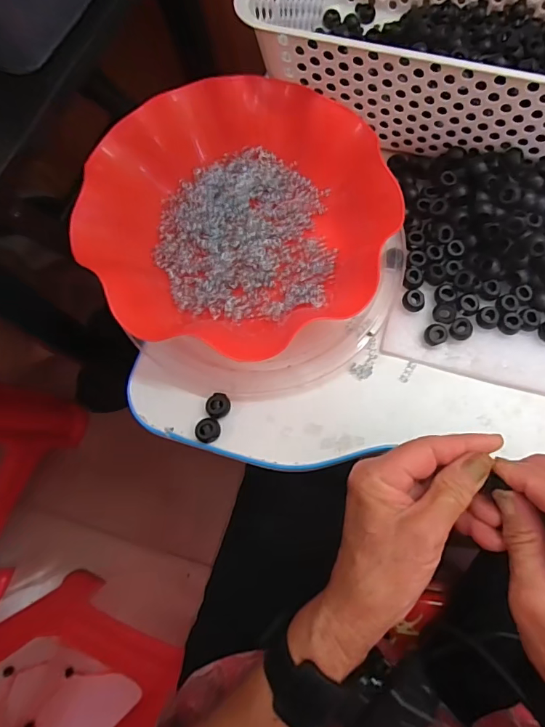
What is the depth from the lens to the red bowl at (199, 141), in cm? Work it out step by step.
Edge pixels: (70, 219), (404, 219)
Real size parallel to the image plane ≈ 26.2 cm
Size in pixels = 404 − 70 = 334 px
Focal length ≈ 450 px
Depth = focal length × real size / size in pixels = 450 × 26.2 / 334 = 35.3 cm
